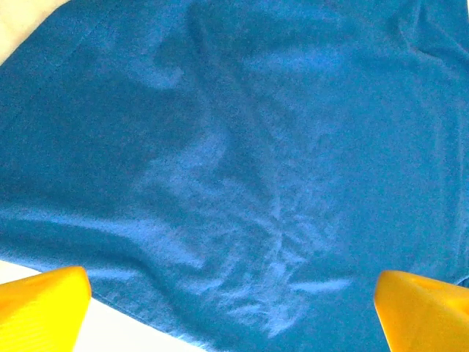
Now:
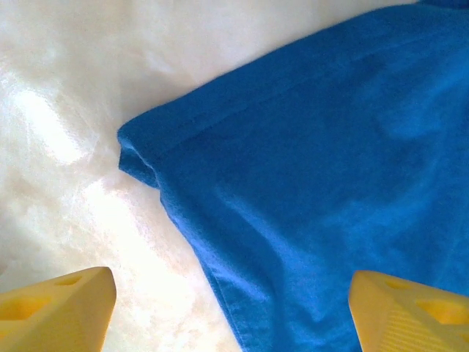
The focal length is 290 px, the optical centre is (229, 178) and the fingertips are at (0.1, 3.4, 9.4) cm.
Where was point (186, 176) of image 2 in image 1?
out of view
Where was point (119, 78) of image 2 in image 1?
out of view
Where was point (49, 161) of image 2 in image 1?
out of view
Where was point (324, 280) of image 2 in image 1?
[175, 233]
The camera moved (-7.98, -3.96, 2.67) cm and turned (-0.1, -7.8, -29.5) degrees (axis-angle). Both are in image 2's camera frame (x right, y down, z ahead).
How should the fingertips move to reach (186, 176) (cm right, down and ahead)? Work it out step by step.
In image 1: out of view, so can't triangulate
Depth ≈ 12.8 cm
Right of the camera = (x - centre x) · depth / focal length = (186 - 229) · 12.8 / 290 = -1.9 cm
Down from the camera = (y - centre y) · depth / focal length = (176 - 178) · 12.8 / 290 = -0.1 cm
Offset = (right, down, depth) - fingertips = (-1.9, -0.1, 12.8) - (0.1, 3.4, 9.4) = (-2.0, -3.5, 3.4) cm
Is that point where the fingertips would close? no
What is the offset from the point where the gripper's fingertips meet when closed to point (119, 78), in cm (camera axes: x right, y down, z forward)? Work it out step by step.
In image 1: out of view, so can't triangulate
Depth ≈ 11.9 cm
Right of the camera = (x - centre x) · depth / focal length = (119 - 229) · 11.9 / 290 = -4.5 cm
Down from the camera = (y - centre y) · depth / focal length = (78 - 178) · 11.9 / 290 = -4.1 cm
Offset = (right, down, depth) - fingertips = (-4.5, -4.1, 11.9) - (0.1, 3.4, 9.4) = (-4.6, -7.5, 2.5) cm
Is that point where the fingertips would close? no
